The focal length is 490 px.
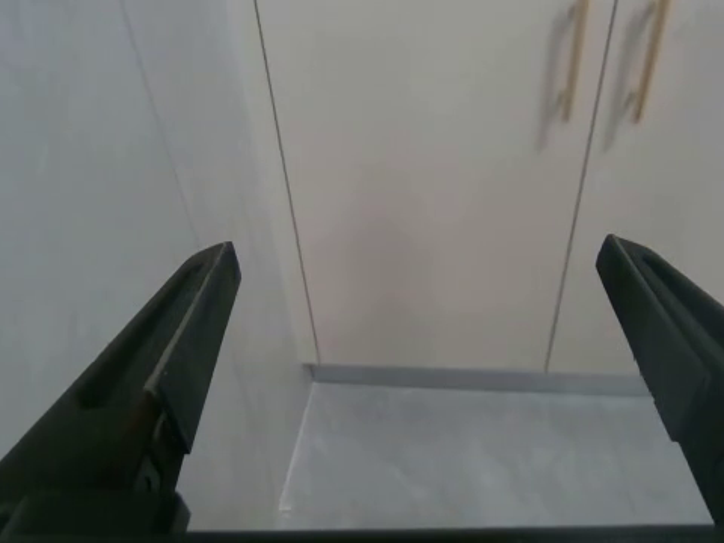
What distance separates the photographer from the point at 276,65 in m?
0.602

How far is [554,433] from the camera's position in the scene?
84.2 centimetres

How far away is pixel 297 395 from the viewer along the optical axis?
2.866 feet

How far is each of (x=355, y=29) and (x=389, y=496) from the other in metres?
0.690

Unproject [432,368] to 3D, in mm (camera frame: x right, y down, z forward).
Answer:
(124, 173, 851)

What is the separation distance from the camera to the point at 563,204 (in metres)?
0.650

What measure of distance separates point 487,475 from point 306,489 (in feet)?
1.000

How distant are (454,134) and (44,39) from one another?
0.441 metres

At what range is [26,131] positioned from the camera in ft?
0.988

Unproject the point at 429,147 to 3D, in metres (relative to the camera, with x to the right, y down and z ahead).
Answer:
(0.087, -0.162, 0.630)

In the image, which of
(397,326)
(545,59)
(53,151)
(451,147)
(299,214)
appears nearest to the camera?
(53,151)

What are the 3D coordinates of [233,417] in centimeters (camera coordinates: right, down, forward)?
(-16.4, 18.6, 61.9)

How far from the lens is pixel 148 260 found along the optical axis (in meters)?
0.433

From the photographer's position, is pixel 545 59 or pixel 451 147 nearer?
pixel 545 59

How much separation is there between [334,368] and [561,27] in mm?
669

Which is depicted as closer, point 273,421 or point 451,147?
point 451,147

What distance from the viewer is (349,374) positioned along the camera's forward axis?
3.100 ft

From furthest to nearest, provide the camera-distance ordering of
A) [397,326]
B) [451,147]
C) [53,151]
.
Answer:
[397,326] > [451,147] > [53,151]

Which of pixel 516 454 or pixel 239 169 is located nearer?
pixel 239 169

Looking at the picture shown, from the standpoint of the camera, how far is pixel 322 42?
578 millimetres

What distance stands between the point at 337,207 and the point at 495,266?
25.1 centimetres

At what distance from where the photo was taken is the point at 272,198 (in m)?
0.706

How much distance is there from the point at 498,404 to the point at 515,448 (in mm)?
92
